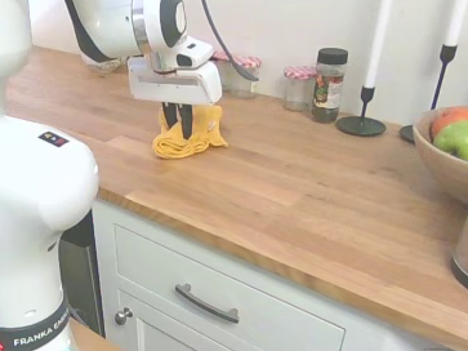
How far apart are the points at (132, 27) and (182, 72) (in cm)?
15.3
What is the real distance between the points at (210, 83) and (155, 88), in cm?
12.8
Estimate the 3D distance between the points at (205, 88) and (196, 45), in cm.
8.0
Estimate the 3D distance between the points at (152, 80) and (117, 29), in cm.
19.5
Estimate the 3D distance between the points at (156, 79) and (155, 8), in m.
0.20
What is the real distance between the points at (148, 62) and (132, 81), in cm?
9.3
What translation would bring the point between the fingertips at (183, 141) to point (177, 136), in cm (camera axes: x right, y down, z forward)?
-1.4, -0.8, -1.5
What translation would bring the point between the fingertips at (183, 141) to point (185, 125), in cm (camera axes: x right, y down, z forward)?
0.1, -2.5, -4.1
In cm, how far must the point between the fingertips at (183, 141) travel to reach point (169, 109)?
8.0
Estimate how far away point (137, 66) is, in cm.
99.7
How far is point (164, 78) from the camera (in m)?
0.98
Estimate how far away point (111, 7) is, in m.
0.81
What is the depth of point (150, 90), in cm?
101.3
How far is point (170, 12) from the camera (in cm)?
80.1
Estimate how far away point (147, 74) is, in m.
0.99
